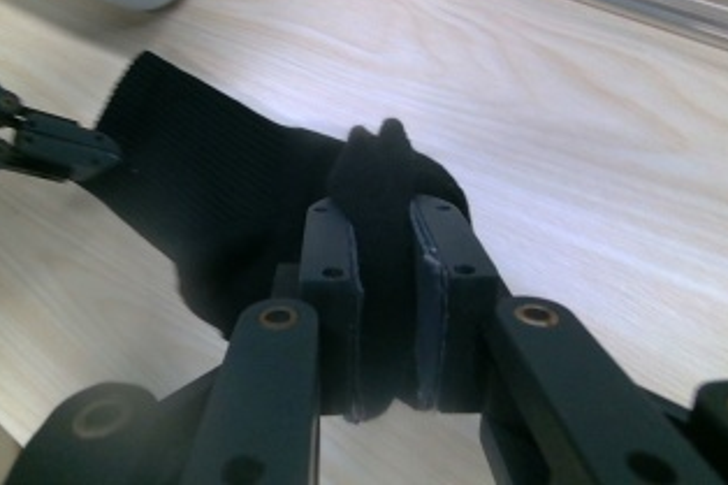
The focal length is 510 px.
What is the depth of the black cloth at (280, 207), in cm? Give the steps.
Real size ≈ 9.2 cm
Endpoints: (216, 324), (321, 135)
Size in pixels = sqrt((321 - 216)^2 + (324 - 135)^2) = 216 px
Depth = focal length * real size / size in pixels = 510 * 9.2 / 216 = 21.7 cm
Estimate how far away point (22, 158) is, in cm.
19.9
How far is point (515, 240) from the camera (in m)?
0.194
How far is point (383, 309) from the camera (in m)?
0.091
